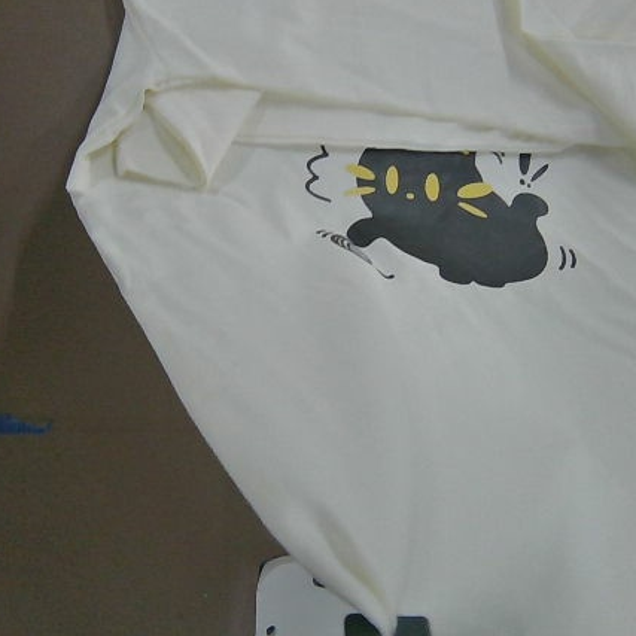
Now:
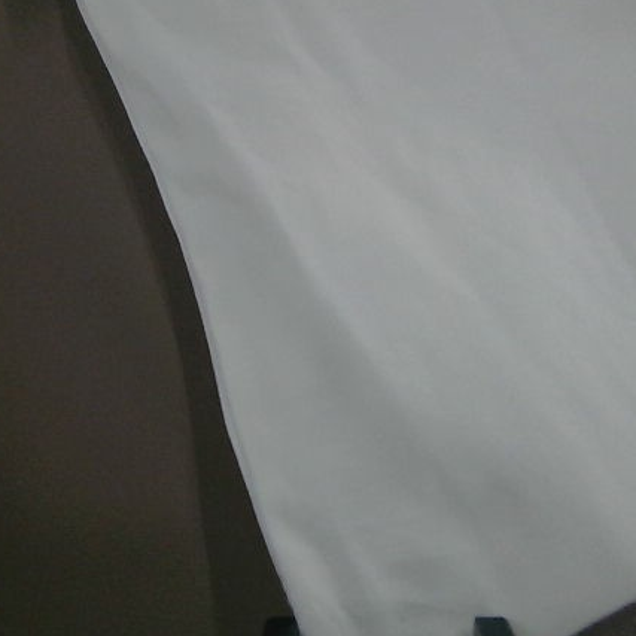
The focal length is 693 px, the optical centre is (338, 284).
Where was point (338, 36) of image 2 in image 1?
out of view
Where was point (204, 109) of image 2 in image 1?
out of view
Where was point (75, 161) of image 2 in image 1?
out of view
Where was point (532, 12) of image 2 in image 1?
out of view
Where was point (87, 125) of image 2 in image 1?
out of view
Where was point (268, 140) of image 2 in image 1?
out of view
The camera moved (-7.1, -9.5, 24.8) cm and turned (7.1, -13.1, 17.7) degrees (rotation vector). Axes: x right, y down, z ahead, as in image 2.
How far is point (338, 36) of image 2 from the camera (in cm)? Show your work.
Match in image 1: out of view, so can't triangulate
Depth by eye ≈ 21.8 cm
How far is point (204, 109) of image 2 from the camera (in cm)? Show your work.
Match in image 1: out of view, so can't triangulate
Depth by eye ≈ 20.9 cm
